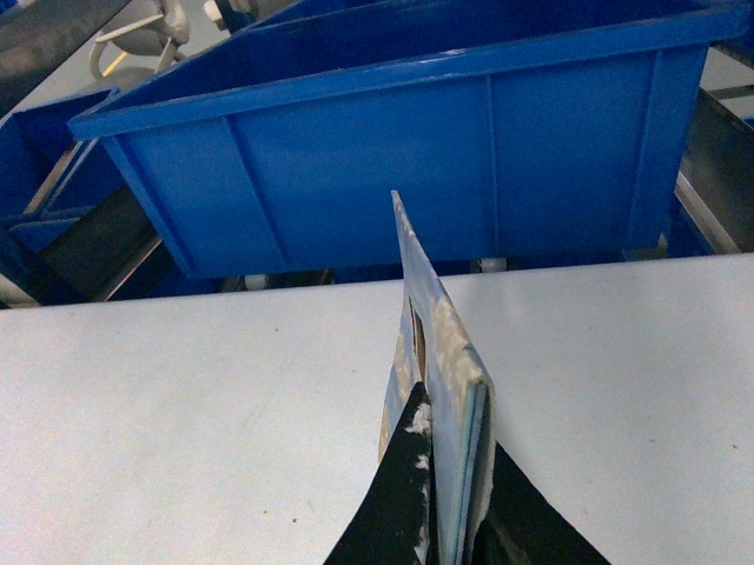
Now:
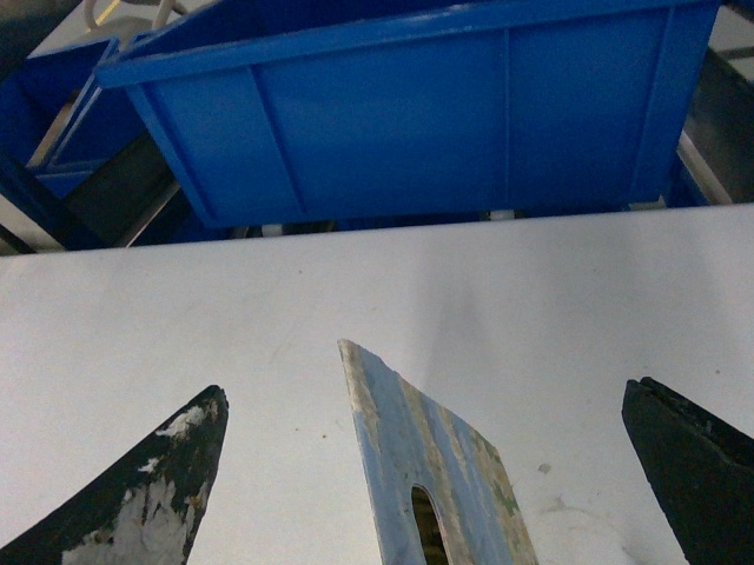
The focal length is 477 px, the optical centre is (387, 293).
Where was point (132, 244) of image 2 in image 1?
[110, 298]
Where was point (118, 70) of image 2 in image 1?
[92, 122]
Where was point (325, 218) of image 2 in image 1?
[309, 268]
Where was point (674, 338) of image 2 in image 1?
[682, 405]
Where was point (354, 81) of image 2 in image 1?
[333, 130]
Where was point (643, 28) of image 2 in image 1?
[631, 73]
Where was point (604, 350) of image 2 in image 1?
[605, 419]
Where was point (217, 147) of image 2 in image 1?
[196, 198]
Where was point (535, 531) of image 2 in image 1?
out of view
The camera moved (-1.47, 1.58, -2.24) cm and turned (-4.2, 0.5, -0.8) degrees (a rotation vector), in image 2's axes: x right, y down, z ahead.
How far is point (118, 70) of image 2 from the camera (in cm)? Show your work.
In image 1: (92, 122)
Lens distortion: small
Without the rotation = (92, 122) rotated by (4.2, -0.5, 0.8) degrees = (80, 76)
Parallax in x = 80 - 118 = -38 px
Pixels from centre = 80 - 387 = -307 px
Depth = (focal length * move right - pixels from centre * move ahead) / parallax = (477 * (-1.47) - (-307) * (-2.24)) / (-38) = (-701.19 - 687.68) / (-38) = -1388.87 / (-38) = 36.5 cm
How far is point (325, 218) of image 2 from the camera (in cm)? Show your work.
In image 1: (309, 268)
Lens distortion: small
Without the rotation = (309, 268) rotated by (4.2, -0.5, 0.8) degrees = (305, 232)
Parallax in x = 305 - 325 = -20 px
Pixels from centre = 305 - 387 = -82 px
Depth = (focal length * move right - pixels from centre * move ahead) / parallax = (477 * (-1.47) - (-82) * (-2.24)) / (-20) = (-701.19 - 183.68) / (-20) = -884.87 / (-20) = 44.2 cm
